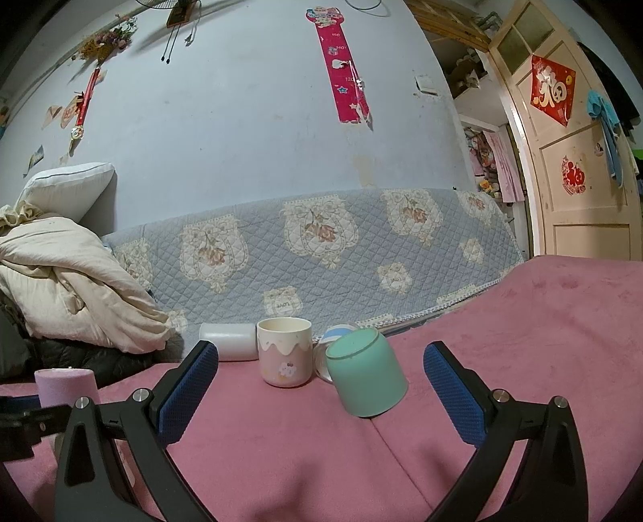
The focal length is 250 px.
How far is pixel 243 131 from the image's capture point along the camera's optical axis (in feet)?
2.243

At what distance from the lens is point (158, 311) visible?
0.458 metres

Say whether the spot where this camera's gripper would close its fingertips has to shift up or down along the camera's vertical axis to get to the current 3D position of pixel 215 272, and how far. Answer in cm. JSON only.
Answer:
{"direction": "up", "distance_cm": 3.4}

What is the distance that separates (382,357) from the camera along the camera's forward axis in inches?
10.50

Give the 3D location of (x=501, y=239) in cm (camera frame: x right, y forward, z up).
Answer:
(62.9, 69.3, 10.9)

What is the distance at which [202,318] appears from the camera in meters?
0.555

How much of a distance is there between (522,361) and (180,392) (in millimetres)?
366

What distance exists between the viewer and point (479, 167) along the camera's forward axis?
227.7 centimetres

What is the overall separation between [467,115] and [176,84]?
9.742 feet

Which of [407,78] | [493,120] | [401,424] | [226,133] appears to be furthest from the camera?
[493,120]

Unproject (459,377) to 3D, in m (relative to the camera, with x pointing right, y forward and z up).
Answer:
(0.051, 0.074, -0.039)

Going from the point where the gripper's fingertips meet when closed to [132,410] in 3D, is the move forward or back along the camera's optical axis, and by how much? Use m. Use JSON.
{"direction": "back", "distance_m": 0.077}

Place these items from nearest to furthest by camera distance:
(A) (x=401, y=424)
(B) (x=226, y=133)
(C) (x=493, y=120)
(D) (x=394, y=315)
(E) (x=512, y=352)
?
(A) (x=401, y=424) < (E) (x=512, y=352) < (D) (x=394, y=315) < (B) (x=226, y=133) < (C) (x=493, y=120)

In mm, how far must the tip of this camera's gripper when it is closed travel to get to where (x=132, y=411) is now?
99

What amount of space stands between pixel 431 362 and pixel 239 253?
22.76 inches

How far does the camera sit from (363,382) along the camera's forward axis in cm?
26.0

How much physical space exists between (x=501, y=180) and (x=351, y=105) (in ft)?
8.548

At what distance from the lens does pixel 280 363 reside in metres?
0.327

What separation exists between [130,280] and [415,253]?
2.332 ft

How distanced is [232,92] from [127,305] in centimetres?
76.1

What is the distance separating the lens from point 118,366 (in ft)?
1.022

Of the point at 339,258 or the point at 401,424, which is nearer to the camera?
the point at 401,424

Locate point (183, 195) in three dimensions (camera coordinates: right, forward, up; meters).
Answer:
(-0.436, 0.667, 0.237)

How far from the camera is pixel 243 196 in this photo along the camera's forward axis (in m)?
0.699

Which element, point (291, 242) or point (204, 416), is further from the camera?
point (291, 242)

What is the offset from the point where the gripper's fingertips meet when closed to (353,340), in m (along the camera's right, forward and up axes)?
(0.039, 0.167, -0.049)
